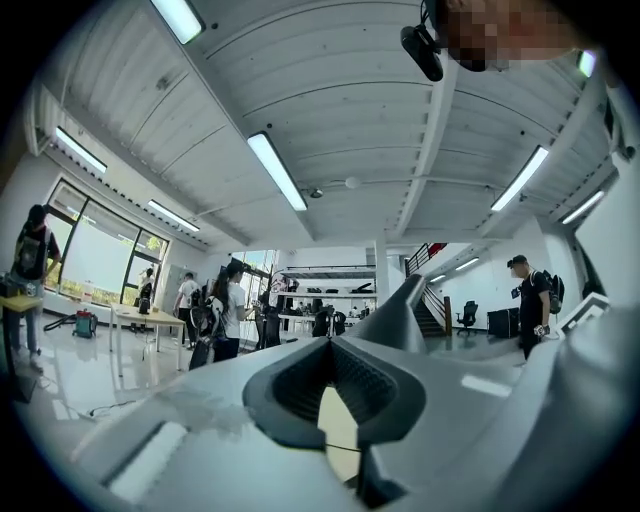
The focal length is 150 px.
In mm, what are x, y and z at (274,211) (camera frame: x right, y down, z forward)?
(-736, -761, 2201)

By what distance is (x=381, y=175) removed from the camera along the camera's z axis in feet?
4.79

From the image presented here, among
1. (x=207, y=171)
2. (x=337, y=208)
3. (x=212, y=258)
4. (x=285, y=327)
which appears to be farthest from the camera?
(x=212, y=258)

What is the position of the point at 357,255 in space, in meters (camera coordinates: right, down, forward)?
(1.069, -0.156, 4.474)

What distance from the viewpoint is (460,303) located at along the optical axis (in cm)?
344.5

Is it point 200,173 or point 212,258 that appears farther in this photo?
point 212,258

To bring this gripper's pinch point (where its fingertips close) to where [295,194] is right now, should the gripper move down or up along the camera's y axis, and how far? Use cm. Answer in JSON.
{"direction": "up", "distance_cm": 72.6}

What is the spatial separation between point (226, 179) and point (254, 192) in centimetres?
39.2

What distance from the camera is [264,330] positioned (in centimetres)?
150.0

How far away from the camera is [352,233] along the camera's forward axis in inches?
103.13

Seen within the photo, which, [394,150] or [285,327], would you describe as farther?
[285,327]

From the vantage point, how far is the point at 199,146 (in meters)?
1.05

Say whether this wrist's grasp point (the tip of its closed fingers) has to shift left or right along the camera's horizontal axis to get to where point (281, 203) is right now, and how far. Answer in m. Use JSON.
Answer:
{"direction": "left", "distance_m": 0.587}

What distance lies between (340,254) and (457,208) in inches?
127.18

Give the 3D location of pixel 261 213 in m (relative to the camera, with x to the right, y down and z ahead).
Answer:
(-0.973, -0.758, 2.257)

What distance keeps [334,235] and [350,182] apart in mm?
1391

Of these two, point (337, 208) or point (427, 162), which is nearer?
point (427, 162)

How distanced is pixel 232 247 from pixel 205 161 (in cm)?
223.4

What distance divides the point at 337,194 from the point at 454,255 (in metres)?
3.25

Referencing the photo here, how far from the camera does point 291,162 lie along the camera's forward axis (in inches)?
53.63

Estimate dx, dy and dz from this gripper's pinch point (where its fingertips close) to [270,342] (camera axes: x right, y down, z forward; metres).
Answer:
(-0.619, 0.917, 1.492)

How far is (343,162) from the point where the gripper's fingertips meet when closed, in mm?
1632

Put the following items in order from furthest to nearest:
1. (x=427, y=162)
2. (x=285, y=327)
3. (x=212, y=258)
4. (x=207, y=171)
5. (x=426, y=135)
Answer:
1. (x=212, y=258)
2. (x=285, y=327)
3. (x=207, y=171)
4. (x=427, y=162)
5. (x=426, y=135)

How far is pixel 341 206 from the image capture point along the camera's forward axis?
79.37 inches

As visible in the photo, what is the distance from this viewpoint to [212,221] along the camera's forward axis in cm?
225.0

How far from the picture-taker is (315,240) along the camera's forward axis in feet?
9.06

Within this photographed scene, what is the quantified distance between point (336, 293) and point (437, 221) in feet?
6.76
